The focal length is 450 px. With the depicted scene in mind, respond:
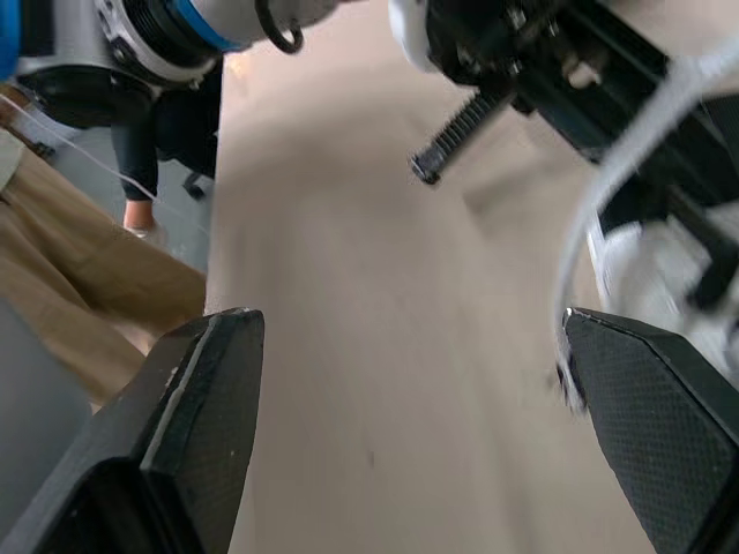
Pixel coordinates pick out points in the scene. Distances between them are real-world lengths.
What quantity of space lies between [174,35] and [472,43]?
0.526 ft

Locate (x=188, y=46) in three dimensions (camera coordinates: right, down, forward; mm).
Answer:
(-91, -116, 224)

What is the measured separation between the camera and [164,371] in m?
0.07

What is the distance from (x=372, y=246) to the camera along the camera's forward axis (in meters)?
0.20

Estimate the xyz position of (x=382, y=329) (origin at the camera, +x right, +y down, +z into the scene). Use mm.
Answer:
(4, 19, 172)

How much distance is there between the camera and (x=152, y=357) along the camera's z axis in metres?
0.07

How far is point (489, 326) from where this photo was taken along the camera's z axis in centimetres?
15.7

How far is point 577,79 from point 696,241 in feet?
0.21

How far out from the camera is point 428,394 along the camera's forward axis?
0.15 meters

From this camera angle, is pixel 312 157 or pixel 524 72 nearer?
pixel 524 72

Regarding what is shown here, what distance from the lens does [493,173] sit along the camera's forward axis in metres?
0.19

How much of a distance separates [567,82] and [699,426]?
111 mm

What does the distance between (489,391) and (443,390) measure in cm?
1.5

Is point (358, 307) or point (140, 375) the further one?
point (358, 307)

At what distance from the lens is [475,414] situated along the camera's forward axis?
0.459 ft

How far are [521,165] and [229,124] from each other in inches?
8.50

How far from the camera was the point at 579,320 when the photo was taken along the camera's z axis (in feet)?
0.32

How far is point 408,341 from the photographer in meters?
0.17

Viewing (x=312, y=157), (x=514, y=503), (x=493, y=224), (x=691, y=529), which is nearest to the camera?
(x=691, y=529)

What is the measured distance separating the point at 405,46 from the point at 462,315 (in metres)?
0.10

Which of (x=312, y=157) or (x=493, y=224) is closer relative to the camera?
(x=493, y=224)

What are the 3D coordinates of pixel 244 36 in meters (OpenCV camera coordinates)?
(-0.061, -0.117, 0.216)

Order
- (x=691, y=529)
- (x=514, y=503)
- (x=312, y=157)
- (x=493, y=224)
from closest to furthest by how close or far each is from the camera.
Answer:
(x=691, y=529) → (x=514, y=503) → (x=493, y=224) → (x=312, y=157)
